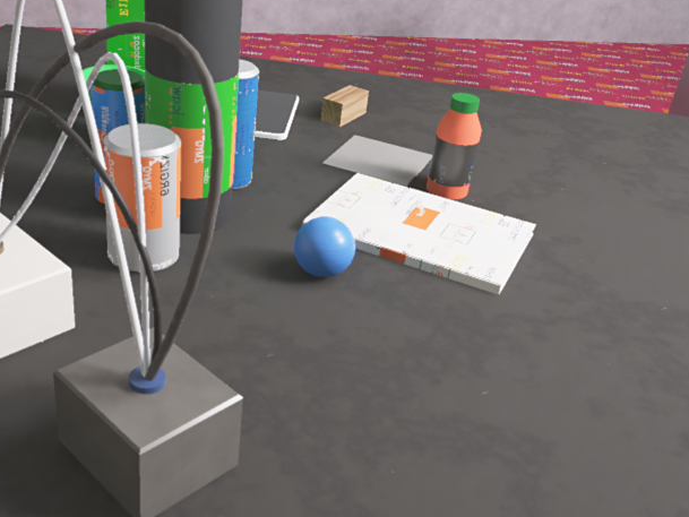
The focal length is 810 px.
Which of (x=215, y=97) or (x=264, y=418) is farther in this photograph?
(x=264, y=418)

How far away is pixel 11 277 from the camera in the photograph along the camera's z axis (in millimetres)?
597

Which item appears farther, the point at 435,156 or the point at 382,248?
the point at 435,156

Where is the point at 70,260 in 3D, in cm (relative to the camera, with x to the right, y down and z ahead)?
(-25.3, 0.2, 73.5)

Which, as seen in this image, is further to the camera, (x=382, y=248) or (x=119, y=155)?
(x=382, y=248)

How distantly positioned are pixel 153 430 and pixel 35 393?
15.3 centimetres

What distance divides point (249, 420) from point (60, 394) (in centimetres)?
13.9

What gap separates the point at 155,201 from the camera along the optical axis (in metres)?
0.694

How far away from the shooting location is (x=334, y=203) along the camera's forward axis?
0.873m

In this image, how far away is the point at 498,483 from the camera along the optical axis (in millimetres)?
565

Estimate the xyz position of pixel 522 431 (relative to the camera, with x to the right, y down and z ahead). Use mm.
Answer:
(131, 128, 614)

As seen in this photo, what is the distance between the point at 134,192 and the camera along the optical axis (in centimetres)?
68.5

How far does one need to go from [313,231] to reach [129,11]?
408mm

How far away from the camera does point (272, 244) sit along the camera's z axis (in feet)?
2.637

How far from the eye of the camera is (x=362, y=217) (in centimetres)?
85.1

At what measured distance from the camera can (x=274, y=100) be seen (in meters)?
1.127

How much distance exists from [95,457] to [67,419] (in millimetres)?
34
